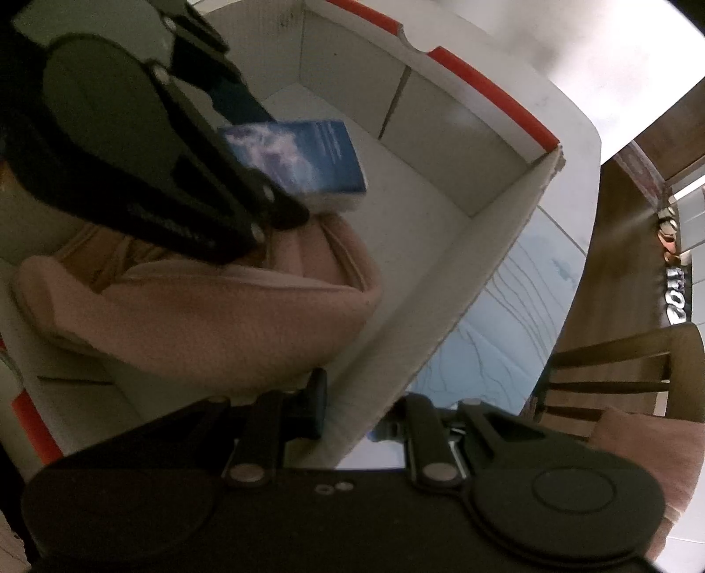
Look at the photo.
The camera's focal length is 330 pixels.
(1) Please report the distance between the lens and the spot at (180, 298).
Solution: 14.0 centimetres.
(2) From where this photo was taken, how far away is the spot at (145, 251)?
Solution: 17.6 centimetres.
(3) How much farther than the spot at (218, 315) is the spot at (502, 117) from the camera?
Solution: 2.6 centimetres.
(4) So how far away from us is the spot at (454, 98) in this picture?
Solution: 18.4 centimetres.
